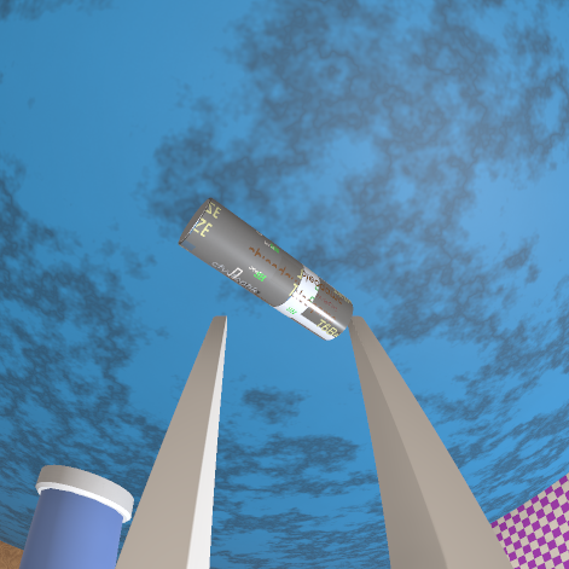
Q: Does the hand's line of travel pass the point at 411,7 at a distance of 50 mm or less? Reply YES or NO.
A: NO
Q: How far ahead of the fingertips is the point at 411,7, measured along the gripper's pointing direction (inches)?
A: about 0.3 in
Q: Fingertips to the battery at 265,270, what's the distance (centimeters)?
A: about 2.8 cm
